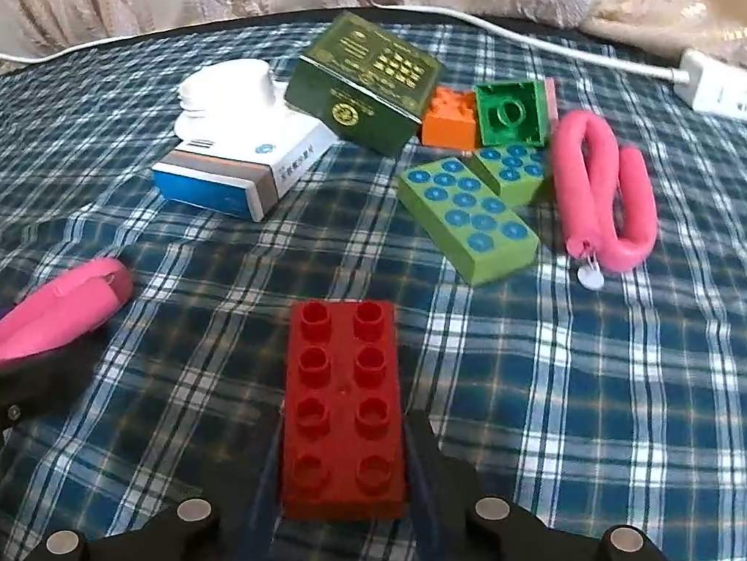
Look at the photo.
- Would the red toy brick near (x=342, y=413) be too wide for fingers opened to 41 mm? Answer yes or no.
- no
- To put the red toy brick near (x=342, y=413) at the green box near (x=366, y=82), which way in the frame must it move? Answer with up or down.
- up
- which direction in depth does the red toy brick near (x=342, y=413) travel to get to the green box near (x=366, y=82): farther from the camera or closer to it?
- farther
